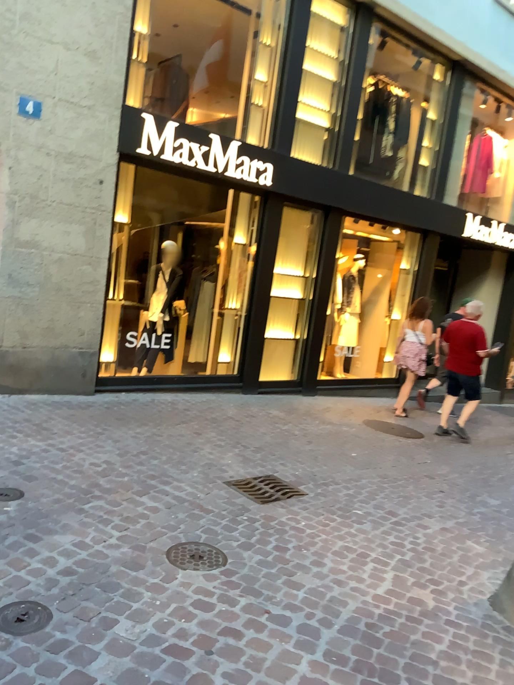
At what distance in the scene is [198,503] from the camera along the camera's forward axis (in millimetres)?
3441

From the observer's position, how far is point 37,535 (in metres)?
2.69

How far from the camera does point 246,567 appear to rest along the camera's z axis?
8.91ft

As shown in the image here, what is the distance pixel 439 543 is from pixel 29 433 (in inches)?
113

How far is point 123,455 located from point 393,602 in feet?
7.17

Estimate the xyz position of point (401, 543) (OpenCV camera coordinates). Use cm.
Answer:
(85, 121, 331)

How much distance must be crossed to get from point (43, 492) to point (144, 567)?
934 mm

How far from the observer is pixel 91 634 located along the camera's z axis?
2.03 m

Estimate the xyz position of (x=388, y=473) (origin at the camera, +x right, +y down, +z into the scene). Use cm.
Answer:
(107, 113, 463)

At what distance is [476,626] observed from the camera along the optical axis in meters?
2.47

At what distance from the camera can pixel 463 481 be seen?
4.72 metres

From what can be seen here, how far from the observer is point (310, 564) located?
285 centimetres

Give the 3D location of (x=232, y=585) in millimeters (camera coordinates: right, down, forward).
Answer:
(-102, 1111, 2518)

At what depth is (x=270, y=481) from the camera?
13.4ft

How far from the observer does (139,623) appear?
2.13 meters
